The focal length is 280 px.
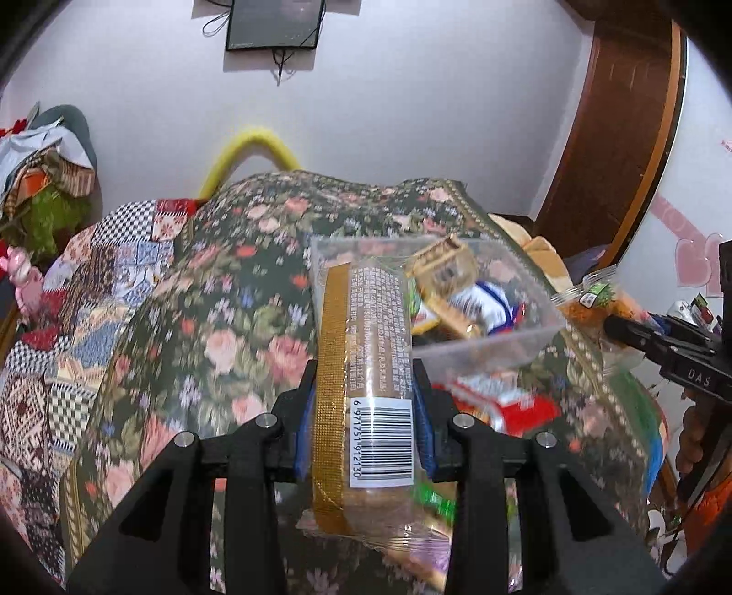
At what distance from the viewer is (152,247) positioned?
606mm

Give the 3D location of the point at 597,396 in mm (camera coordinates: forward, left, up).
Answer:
(249, -292, -128)

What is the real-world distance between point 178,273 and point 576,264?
6.414 feet

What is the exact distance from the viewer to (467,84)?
3.913 ft

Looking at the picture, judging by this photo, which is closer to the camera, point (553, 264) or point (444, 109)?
point (553, 264)

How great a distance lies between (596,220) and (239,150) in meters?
2.29

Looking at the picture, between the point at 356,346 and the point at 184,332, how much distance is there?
0.24 metres

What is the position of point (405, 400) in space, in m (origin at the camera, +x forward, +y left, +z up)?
(0.097, -0.014, -0.038)

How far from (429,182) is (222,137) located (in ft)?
3.38

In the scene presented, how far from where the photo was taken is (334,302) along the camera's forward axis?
11.9 cm

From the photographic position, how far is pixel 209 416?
0.691 ft

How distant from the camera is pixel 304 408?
8.8 cm

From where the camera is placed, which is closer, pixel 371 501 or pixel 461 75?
pixel 371 501

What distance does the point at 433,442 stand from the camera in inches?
2.88

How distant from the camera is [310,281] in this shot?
35.4 cm

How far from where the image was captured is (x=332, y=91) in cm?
107.3

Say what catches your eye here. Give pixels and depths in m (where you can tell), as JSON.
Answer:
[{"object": "brown wooden door", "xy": [613, 137]}, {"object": "long biscuit pack", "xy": [366, 366], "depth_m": 0.102}, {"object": "small pink toy", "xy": [25, 279]}]

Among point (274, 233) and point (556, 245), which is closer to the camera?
point (274, 233)
